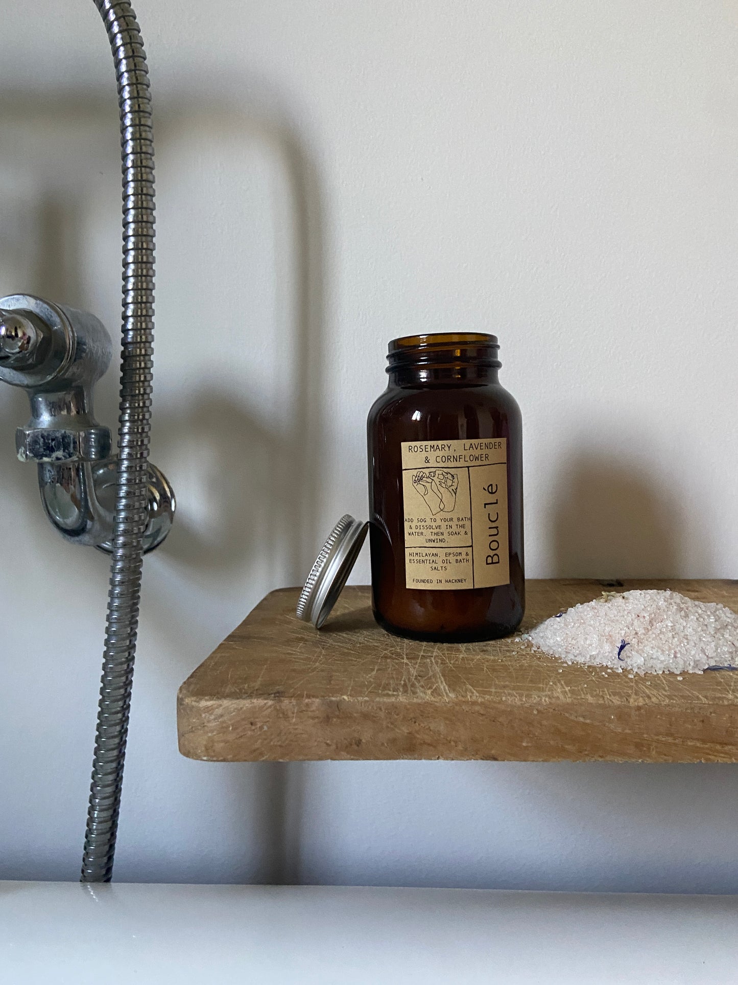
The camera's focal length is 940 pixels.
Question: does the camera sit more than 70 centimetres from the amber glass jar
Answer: no

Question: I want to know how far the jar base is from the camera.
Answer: roughly 44.3 centimetres

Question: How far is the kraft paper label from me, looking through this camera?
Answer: roughly 43.0 centimetres

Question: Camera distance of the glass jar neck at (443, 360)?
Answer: roughly 44.4 centimetres

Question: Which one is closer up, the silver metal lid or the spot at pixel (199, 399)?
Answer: the silver metal lid

